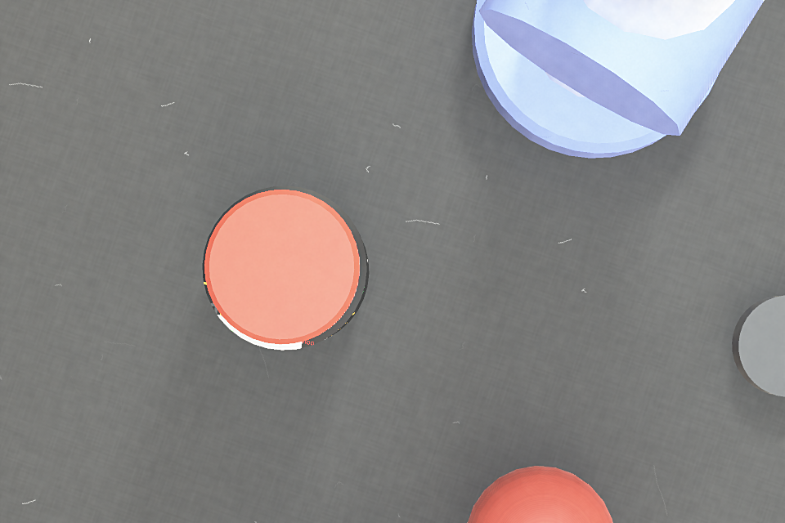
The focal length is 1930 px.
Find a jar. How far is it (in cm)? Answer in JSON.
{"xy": [285, 268], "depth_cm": 76.1}
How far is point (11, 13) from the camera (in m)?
0.86
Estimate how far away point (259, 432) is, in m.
0.86
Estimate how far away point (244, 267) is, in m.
0.76
